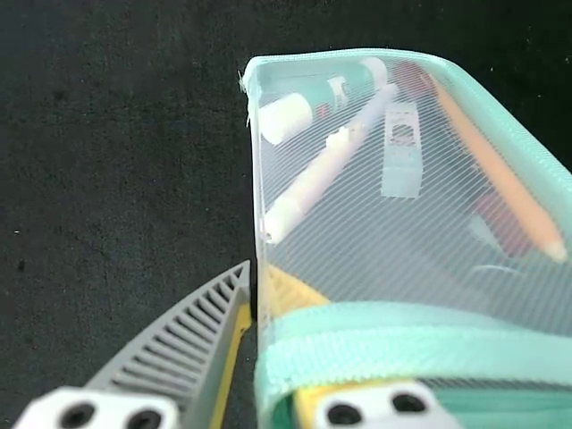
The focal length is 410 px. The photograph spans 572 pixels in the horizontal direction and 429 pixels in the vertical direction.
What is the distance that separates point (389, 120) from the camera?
0.775 feet

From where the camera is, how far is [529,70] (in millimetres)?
248

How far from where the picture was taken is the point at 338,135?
9.31 inches

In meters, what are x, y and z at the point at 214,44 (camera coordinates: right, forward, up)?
(-0.039, 0.260, 0.106)

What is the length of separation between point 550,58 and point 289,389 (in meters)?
0.266

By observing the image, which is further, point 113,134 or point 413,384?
point 113,134

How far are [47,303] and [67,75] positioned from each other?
6.23 inches

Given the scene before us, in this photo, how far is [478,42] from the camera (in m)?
0.249

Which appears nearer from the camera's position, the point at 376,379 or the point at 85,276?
the point at 376,379

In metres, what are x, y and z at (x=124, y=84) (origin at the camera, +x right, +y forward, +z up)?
(-0.099, 0.267, 0.082)

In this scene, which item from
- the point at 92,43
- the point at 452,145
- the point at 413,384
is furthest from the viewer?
the point at 92,43

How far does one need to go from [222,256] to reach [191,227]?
1.11 inches

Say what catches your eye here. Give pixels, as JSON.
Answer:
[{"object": "pouch", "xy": [393, 268]}]

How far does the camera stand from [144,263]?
28.1 cm

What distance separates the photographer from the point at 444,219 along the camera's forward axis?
0.208 m

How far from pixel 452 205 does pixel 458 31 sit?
11.5 centimetres

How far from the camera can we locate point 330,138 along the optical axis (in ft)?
0.774

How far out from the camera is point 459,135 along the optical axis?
8.67 inches
